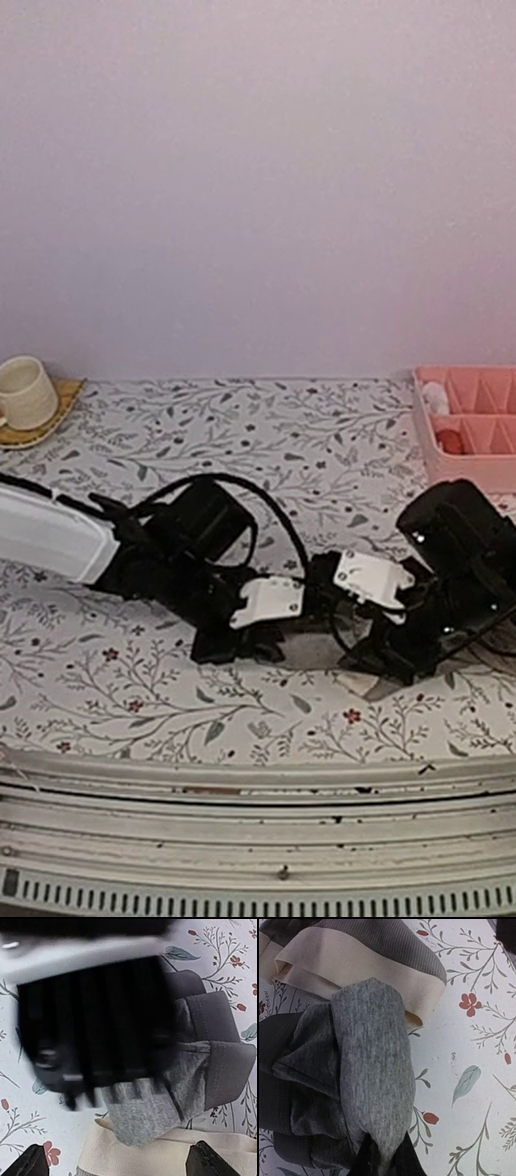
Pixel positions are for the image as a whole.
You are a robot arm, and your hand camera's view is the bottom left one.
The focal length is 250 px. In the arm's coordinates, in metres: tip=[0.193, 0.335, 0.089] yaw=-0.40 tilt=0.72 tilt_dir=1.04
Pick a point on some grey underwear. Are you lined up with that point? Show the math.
Grey underwear: at (173, 1106)
Spot straight below the gripper: (105, 1131)
Gap right in the image ≈ 0.037 m
Gap up in the image ≈ 0.018 m
Image right, in the arm's axes = (cos(yaw), sin(yaw)) = (cos(-0.40), sin(-0.40)) = (0.921, -0.389)
Image up, in the arm's axes = (-sin(yaw), cos(yaw)) = (0.389, 0.921)
Move = gap right * image right + gap up * image up = 0.037 * (0.921, -0.389) + 0.018 * (0.389, 0.921) = (0.041, 0.002) m
Target = tip + move = (0.193, 0.335) + (0.041, 0.002) = (0.234, 0.337) m
Length of the move = sqrt(0.041^2 + 0.002^2) = 0.041 m
Lined up (within 0.02 m)? 0.041 >= 0.02, so no
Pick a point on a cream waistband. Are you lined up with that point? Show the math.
Cream waistband: at (154, 1159)
Spot straight below the gripper: (105, 1131)
Gap right in the image ≈ 0.033 m
Gap up in the image ≈ -0.021 m
Image right, in the arm's axes = (cos(yaw), sin(yaw)) = (cos(-0.40), sin(-0.40)) = (0.921, -0.389)
Image up, in the arm's axes = (-sin(yaw), cos(yaw)) = (0.389, 0.921)
Move = gap right * image right + gap up * image up = 0.033 * (0.921, -0.389) + (-0.021) * (0.389, 0.921) = (0.022, -0.032) m
Target = tip + move = (0.193, 0.335) + (0.022, -0.032) = (0.215, 0.303) m
Length of the move = sqrt(0.022^2 + (-0.032)^2) = 0.039 m
Lined up (within 0.02 m)? 0.039 >= 0.02, so no
